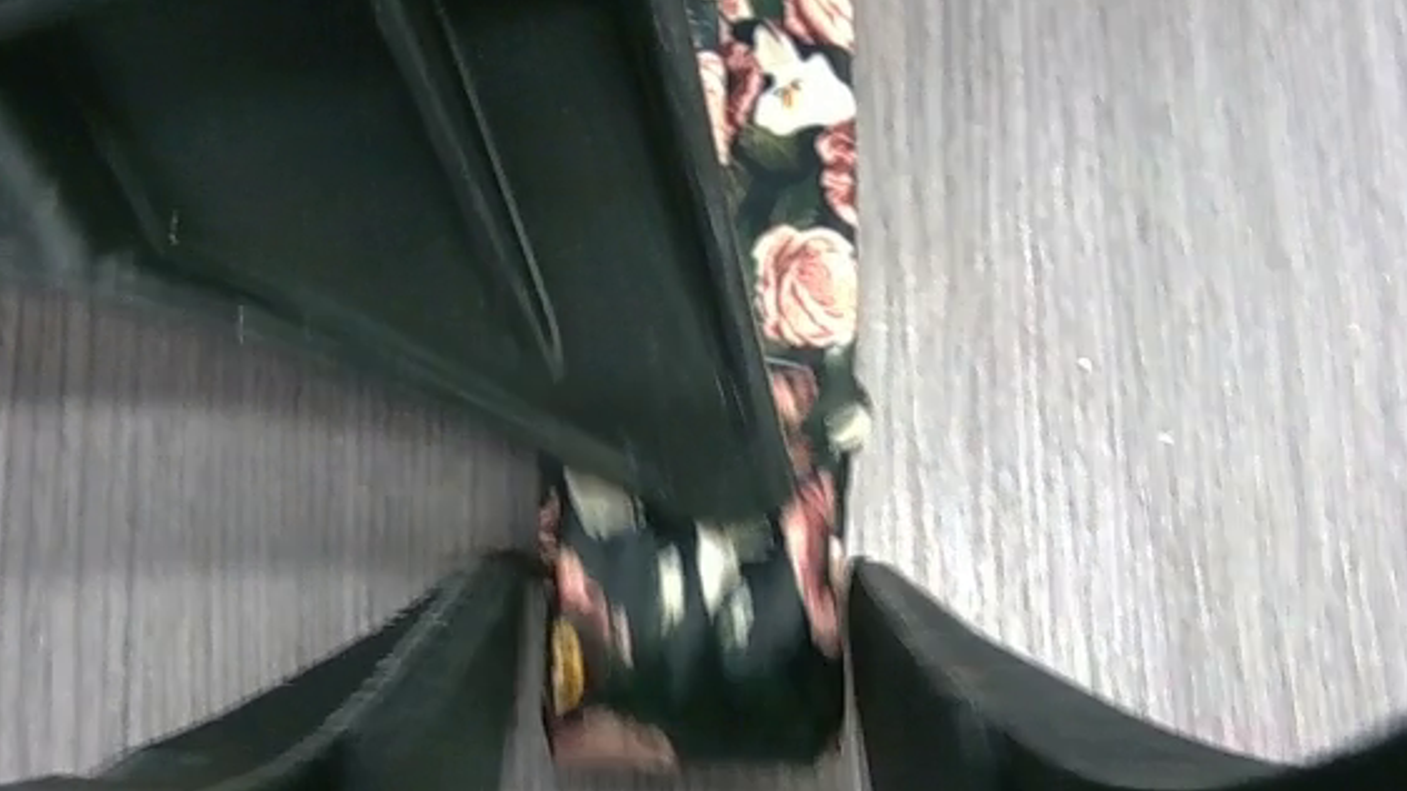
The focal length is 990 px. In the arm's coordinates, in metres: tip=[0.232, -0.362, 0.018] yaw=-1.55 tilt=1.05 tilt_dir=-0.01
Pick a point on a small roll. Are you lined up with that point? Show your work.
Small roll: at (692, 632)
Going straight down, the gripper lands at: (683, 581)
Offset right in the image ~ 0.000 m
Offset up in the image ~ -0.008 m
Image right, in the arm's axes = (cos(yaw), sin(yaw)) = (cos(-1.55), sin(-1.55)) = (0.021, -1.000)
Image up, in the arm's axes = (-sin(yaw), cos(yaw)) = (1.000, 0.021)
Move = offset right * image right + offset up * image up = 0.000 * (0.021, -1.000) + (-0.008) * (1.000, 0.021) = (-0.008, 0.000) m
Target = tip + move = (0.232, -0.362) + (-0.008, 0.000) = (0.224, -0.362) m
Distance to move = sqrt((-0.008)**2 + 0.000**2) = 0.008 m
Lined up (within 0.02 m)? 0.008 < 0.02, so yes
